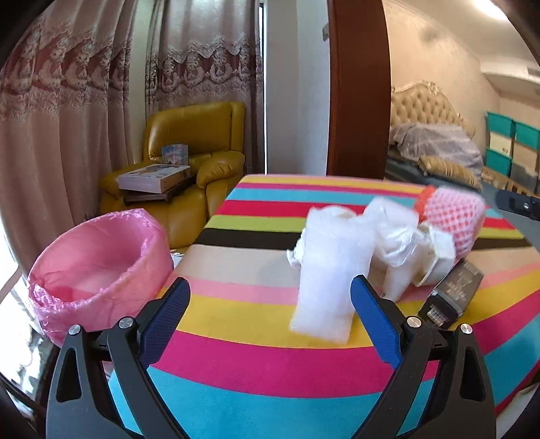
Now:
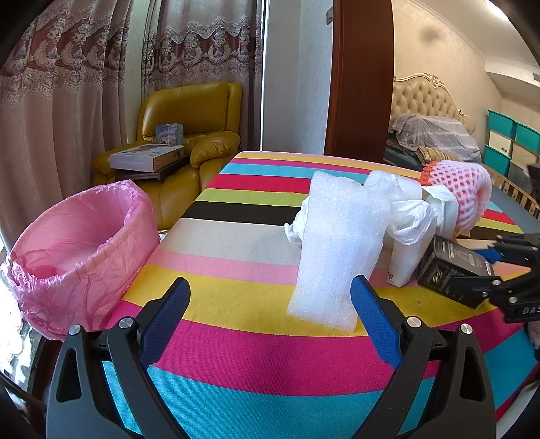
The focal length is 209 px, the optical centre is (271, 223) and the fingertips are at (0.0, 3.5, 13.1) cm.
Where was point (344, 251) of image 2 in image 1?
[335, 278]
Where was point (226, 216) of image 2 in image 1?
[234, 242]
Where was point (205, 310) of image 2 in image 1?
[218, 327]
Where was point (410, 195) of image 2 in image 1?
[400, 221]
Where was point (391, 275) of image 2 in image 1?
[384, 293]
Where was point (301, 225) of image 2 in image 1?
[301, 252]
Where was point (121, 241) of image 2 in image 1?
[141, 269]
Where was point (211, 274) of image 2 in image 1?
[223, 296]
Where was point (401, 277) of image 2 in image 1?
[393, 295]
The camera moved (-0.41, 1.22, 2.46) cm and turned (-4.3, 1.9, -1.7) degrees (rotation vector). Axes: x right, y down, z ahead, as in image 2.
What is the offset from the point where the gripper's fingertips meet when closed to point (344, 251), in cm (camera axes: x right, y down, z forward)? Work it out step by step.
In image 1: (335, 278)
Lens distortion: small
Corrected for the turn = (335, 278) rotated by (4.3, -1.9, 1.7) degrees = (325, 263)
Shift in x = 325 − 344 = -19 px
Pixels from centre = 325 − 271 = 54 px
Depth = (focal length × move right − pixels from centre × move ahead) / shift = (209 × (-0.41) − 54 × 2.46) / (-19) = (-85.69 − 132.84) / (-19) = -218.53 / (-19) = 11.5 cm
Right of the camera ≈ 4.2 cm
Down from the camera ≈ 1.6 cm
Offset = (right, down, depth) − fingertips = (4.2, 1.6, 11.5) − (0.0, 3.5, 13.1) = (4.2, -1.9, -1.6) cm
Between the fingers? no
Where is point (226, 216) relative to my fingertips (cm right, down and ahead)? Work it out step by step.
In image 1: (234, 242)
Lens distortion: small
Corrected for the turn = (234, 242) rotated by (4.3, -1.9, 1.7) degrees = (227, 225)
Shift in y = 225 − 216 = 9 px, too small to triangulate
Depth ≈ 24.5 cm
Right of the camera = (x − centre x) × depth / focal length = (226 − 271) × 24.5 / 209 = -5.3 cm
Down from the camera = (y − centre y) × depth / focal length = (216 − 223) × 24.5 / 209 = -0.8 cm
Offset = (right, down, depth) − fingertips = (-5.3, -0.8, 24.5) − (0.0, 3.5, 13.1) = (-5.3, -4.3, 11.4) cm
Between the fingers? no
